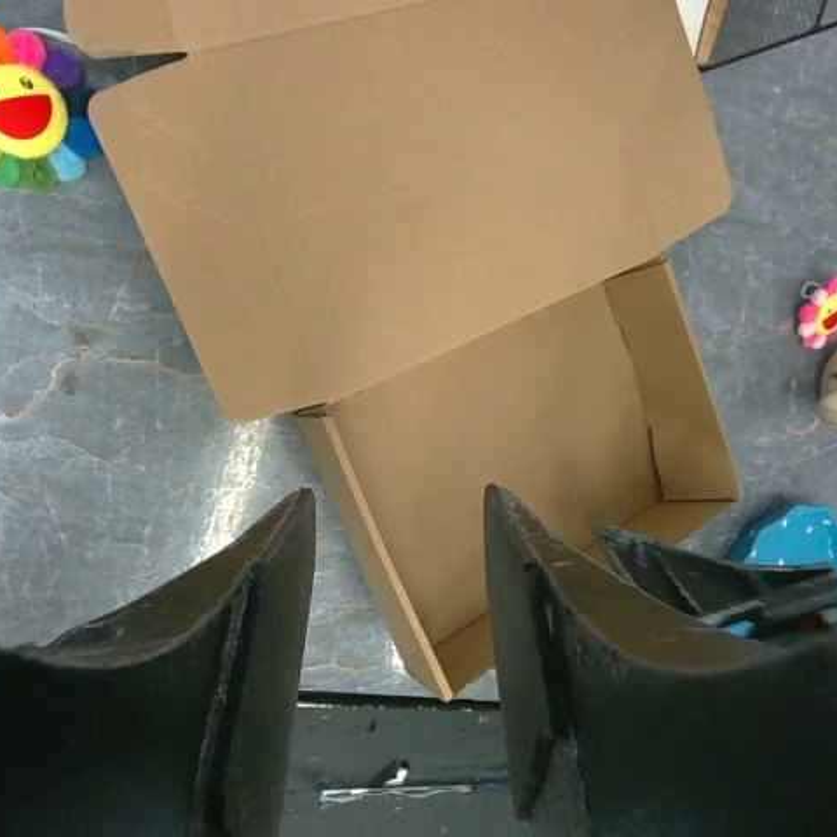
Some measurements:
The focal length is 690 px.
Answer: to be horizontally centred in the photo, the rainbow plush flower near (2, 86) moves right.
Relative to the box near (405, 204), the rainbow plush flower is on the left in the image.
